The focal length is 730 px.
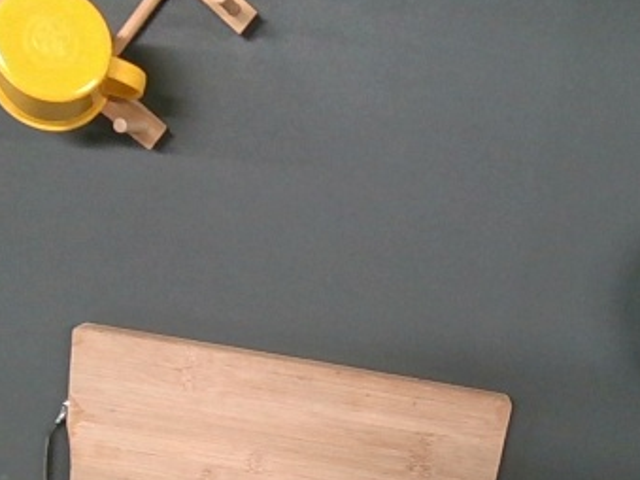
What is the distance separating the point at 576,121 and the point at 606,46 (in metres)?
0.051

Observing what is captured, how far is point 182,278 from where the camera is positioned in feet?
1.796

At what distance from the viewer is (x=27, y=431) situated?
0.574 metres

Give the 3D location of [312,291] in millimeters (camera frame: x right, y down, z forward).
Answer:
(-6, 39, 538)

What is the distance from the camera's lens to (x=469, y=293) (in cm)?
52.6

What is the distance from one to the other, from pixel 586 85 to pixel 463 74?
3.25 inches

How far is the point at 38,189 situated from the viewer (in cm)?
55.2

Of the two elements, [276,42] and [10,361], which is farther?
[10,361]

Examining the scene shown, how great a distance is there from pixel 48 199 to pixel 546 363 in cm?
38.7

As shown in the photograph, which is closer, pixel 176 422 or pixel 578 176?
pixel 578 176

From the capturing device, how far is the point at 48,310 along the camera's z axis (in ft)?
1.841

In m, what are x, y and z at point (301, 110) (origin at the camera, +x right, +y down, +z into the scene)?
(-0.013, -0.089, 0.526)

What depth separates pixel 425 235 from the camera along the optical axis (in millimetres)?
525

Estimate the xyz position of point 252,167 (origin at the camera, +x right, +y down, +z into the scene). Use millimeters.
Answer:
(-48, -50, 533)

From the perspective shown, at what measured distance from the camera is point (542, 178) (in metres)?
0.513

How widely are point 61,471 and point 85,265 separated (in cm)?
17.0

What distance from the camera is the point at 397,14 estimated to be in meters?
0.512

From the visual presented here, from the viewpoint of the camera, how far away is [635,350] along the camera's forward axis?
518 mm

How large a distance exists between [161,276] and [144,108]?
12.1 cm

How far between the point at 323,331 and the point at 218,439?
11.6 cm
